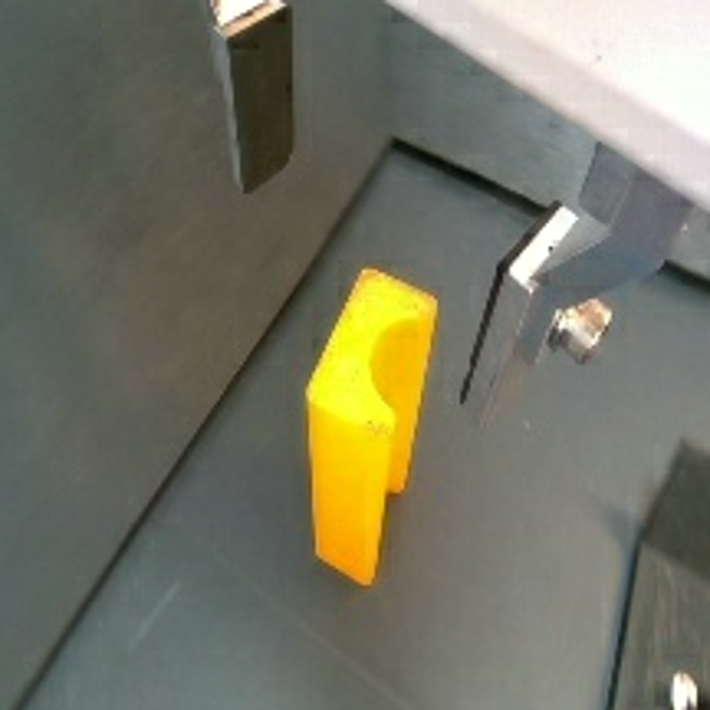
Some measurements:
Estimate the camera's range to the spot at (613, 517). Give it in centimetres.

I'd estimate 25.7 cm.

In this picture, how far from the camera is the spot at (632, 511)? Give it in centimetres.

Depth: 25.9 cm.

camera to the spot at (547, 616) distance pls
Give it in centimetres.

It's about 23.3 cm away.

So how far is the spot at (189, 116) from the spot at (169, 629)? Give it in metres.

Best guess: 0.191 m.

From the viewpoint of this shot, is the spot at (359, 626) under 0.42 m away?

Yes

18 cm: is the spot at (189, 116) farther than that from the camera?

Yes

